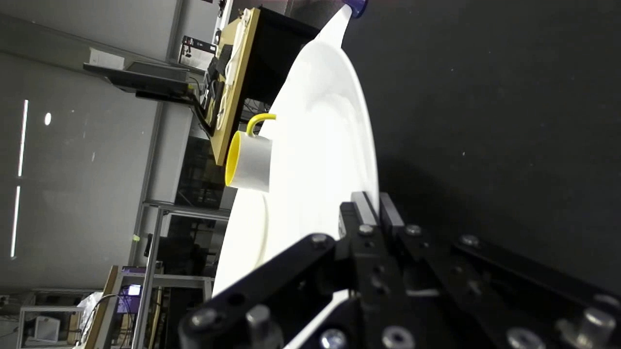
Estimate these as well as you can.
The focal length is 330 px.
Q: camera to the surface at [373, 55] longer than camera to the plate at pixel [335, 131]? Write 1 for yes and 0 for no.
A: 1
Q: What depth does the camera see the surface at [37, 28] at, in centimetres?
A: 317.0 centimetres
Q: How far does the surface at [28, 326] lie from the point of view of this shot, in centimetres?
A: 358.1 centimetres
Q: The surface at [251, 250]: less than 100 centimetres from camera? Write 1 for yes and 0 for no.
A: 1
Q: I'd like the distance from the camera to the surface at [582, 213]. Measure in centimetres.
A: 15.4 centimetres
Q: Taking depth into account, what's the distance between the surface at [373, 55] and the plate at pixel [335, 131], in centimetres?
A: 15.3 centimetres
